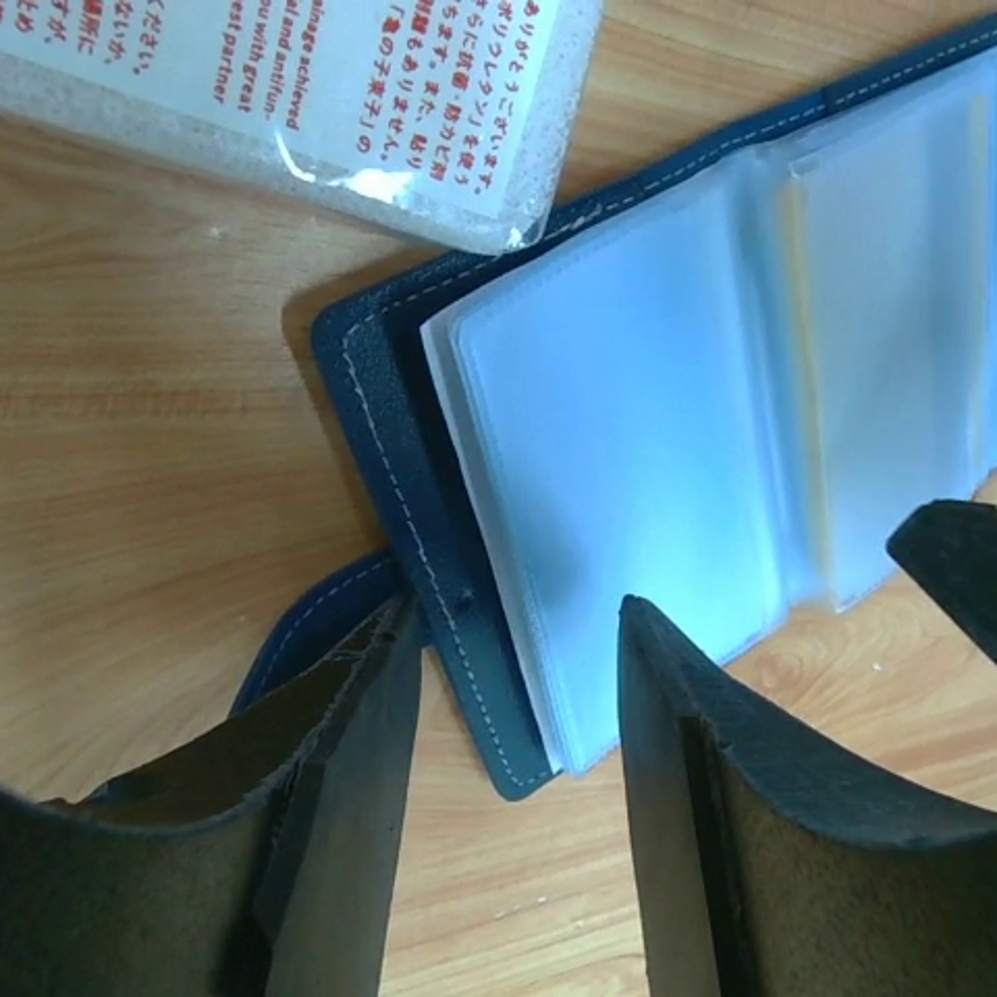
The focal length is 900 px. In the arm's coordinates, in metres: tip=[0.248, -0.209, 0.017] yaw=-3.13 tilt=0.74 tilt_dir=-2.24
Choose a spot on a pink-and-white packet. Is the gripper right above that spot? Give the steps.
Pink-and-white packet: at (252, 84)
Spot straight below the gripper: (510, 609)
Gap right in the image: about -0.043 m
Gap up in the image: about 0.076 m
Image right, in the arm's axes = (cos(yaw), sin(yaw)) = (cos(-3.13), sin(-3.13)) = (-1.000, -0.012)
Image up, in the arm's axes = (-sin(yaw), cos(yaw)) = (0.012, -1.000)
Move = gap right * image right + gap up * image up = -0.043 * (-1.000, -0.012) + 0.076 * (0.012, -1.000) = (0.044, -0.075) m
Target = tip + move = (0.248, -0.209) + (0.044, -0.075) = (0.292, -0.284) m
Length of the move = sqrt(0.044^2 + (-0.075)^2) = 0.087 m
Lined up (within 0.02 m)? 0.087 >= 0.02, so no
